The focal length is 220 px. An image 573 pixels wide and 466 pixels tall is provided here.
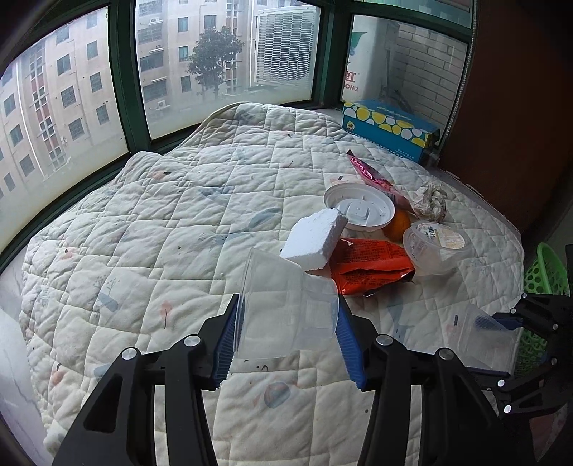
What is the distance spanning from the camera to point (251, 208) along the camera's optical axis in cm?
28.3

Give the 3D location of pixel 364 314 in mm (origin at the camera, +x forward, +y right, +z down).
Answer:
(194, 75, 67)

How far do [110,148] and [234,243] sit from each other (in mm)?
397

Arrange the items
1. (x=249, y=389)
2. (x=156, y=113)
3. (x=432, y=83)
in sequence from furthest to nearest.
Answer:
(x=432, y=83)
(x=156, y=113)
(x=249, y=389)

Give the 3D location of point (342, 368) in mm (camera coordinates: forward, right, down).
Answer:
(161, 48, 105)

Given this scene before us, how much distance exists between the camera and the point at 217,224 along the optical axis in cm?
26.2

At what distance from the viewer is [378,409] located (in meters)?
0.044

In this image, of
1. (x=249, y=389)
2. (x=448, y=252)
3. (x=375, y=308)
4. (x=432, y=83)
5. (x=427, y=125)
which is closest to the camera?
(x=249, y=389)

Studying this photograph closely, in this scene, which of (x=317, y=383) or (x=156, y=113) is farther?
(x=156, y=113)

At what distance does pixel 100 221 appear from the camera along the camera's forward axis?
0.831 ft

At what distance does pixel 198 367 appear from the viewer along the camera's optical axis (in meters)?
0.064

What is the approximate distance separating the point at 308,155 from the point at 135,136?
1.215 ft

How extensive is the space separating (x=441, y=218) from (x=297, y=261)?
0.242 meters

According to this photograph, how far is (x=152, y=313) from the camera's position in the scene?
0.180 meters

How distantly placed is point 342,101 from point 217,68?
488 mm

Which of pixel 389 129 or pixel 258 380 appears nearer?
pixel 258 380

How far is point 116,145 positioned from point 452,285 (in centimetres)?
65.3

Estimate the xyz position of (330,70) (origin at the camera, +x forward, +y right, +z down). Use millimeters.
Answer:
(562, 149, -586)

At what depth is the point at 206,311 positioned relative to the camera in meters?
0.189

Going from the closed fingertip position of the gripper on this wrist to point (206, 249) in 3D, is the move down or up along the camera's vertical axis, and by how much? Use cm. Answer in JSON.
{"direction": "up", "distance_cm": 2.8}

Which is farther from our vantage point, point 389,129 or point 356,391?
point 389,129

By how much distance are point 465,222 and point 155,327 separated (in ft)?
1.542

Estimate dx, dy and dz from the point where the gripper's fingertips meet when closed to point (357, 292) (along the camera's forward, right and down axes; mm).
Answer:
(51, 63, 7)

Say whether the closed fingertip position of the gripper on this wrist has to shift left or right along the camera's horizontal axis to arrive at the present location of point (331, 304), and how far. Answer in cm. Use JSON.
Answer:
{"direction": "right", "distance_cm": 2.6}

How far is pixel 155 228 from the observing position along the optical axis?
0.826 feet

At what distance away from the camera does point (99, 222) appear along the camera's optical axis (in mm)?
251

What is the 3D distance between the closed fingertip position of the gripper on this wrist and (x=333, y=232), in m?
0.089
